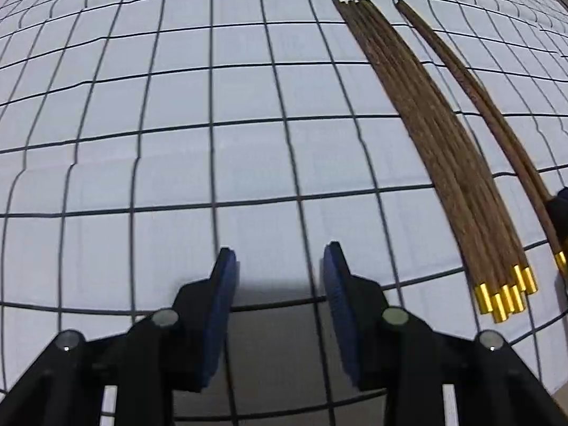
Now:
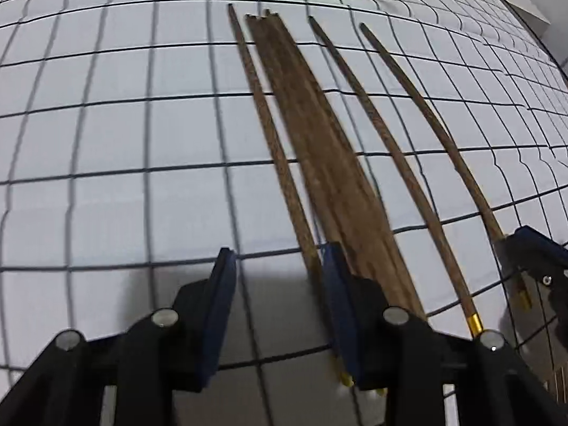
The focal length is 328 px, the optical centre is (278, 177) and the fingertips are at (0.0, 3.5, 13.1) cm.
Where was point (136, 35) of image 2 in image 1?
[249, 13]
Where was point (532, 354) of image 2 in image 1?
out of view
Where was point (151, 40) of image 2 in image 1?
[264, 18]
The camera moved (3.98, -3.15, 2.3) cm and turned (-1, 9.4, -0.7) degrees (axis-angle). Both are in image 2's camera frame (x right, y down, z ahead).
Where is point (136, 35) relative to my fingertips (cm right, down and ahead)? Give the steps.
Match in image 1: (249, 13)
Lens distortion: too large to triangulate
Depth ≈ 19.5 cm
Right of the camera ≈ -9.8 cm
Down from the camera ≈ -9.8 cm
From the fingertips = (right, down, depth) − fingertips = (-9.8, -9.8, 19.5) − (0.0, 3.5, 13.1) = (-9.8, -13.3, 6.4) cm
Is that point where the fingertips would close? no
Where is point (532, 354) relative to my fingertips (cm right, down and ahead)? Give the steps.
Match in image 1: out of view, so can't triangulate
Depth ≈ 14.5 cm
Right of the camera ≈ 17.0 cm
Down from the camera ≈ 11.8 cm
From the fingertips = (right, down, depth) − fingertips = (17.0, 11.8, 14.5) − (0.0, 3.5, 13.1) = (17.0, 8.3, 1.4) cm
Is that point where the fingertips would close? no
